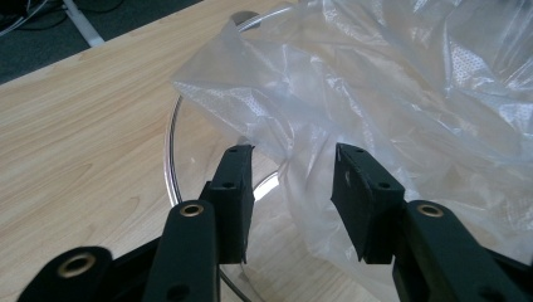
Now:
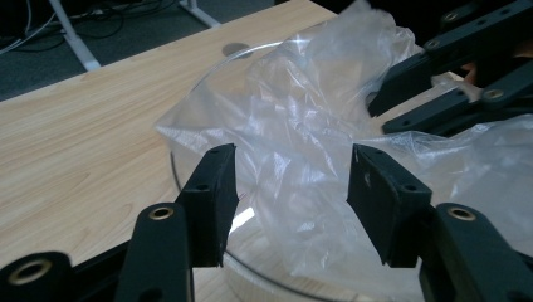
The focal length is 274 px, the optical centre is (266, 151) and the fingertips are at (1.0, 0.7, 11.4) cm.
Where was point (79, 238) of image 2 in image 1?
[85, 235]
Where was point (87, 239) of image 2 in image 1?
[93, 236]
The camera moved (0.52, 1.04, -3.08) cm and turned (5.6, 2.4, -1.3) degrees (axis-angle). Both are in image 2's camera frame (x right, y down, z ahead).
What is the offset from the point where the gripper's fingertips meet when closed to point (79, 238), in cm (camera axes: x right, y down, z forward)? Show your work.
Match in image 1: (85, 235)
Lens distortion: small
Corrected for the turn = (85, 235) rotated by (-5.6, -2.4, 1.3) degrees = (59, 264)
Parallax in y = 264 - 238 = 26 px
Pixels from centre = 264 - 151 = 113 px
Depth = (focal length × move down - pixels from centre × move ahead) / parallax = (274 × 1.04 - 113 × (-3.08)) / 26 = (284.96 - (-348.04)) / 26 = 633 / 26 = 24.3 cm
Right of the camera ≈ -16.8 cm
Down from the camera ≈ 7.8 cm
Offset = (right, down, depth) - fingertips = (-16.8, 7.8, 24.3) - (1.0, 0.7, 11.4) = (-17.8, 7.1, 12.9) cm
Between the fingers? no
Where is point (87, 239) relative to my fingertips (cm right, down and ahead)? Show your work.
Match in image 1: (93, 236)
Lens distortion: small
Corrected for the turn = (93, 236) rotated by (-5.6, -2.4, 1.3) degrees = (67, 265)
Parallax in y = 265 - 239 = 26 px
Pixels from centre = 265 - 151 = 114 px
Depth = (focal length × move down - pixels from centre × move ahead) / parallax = (274 × 1.04 - 114 × (-3.08)) / 26 = (284.96 - (-351.12)) / 26 = 636.08 / 26 = 24.5 cm
Right of the camera ≈ -16.2 cm
Down from the camera ≈ 8.0 cm
Offset = (right, down, depth) - fingertips = (-16.2, 8.0, 24.5) - (1.0, 0.7, 11.4) = (-17.2, 7.3, 13.1) cm
Between the fingers? no
